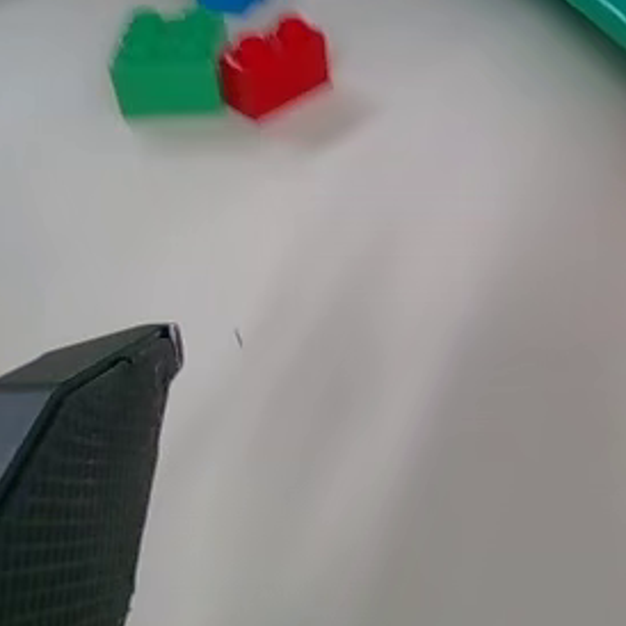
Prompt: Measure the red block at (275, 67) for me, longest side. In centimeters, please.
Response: 3.5cm

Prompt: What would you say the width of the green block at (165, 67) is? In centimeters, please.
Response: 3.1cm

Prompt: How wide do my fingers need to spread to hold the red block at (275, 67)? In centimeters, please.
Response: 2.2cm

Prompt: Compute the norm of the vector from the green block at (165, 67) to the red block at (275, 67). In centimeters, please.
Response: 3.2cm

